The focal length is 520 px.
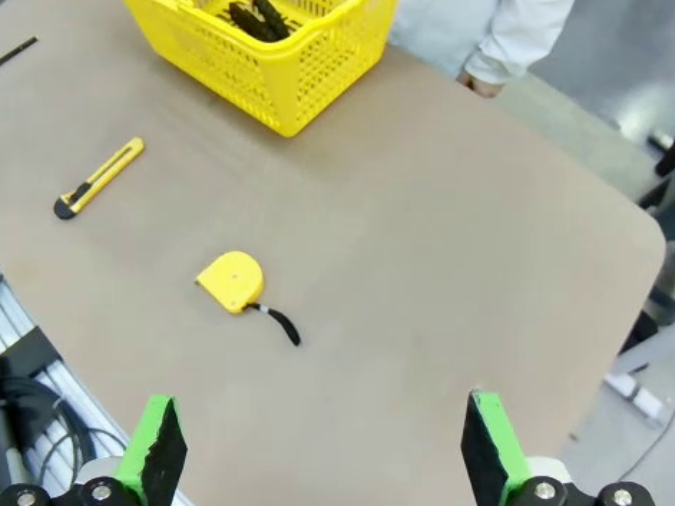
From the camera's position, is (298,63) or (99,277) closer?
(298,63)

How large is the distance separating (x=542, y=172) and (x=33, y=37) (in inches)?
33.00

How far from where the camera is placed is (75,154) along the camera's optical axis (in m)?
0.63

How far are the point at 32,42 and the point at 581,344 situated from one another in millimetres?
945

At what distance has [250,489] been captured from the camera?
0.46m

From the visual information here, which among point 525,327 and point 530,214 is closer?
point 525,327

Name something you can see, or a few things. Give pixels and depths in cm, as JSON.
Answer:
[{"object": "knife", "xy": [99, 178], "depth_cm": 60.4}]

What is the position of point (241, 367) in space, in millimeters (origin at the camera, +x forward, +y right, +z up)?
(515, -97, -117)

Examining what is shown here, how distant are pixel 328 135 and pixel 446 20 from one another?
278 millimetres

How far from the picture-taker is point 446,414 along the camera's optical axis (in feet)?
1.61

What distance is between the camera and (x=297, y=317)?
0.54 m

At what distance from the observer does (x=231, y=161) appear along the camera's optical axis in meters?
0.62

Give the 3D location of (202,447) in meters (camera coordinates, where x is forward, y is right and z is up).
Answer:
(0.479, -0.132, -0.193)

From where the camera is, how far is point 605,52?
197.1cm

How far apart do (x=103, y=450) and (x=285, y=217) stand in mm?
391

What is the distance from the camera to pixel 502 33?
723mm

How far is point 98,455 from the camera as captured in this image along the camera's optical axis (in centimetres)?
60.1

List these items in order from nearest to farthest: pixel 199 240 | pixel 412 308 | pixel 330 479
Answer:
1. pixel 330 479
2. pixel 412 308
3. pixel 199 240
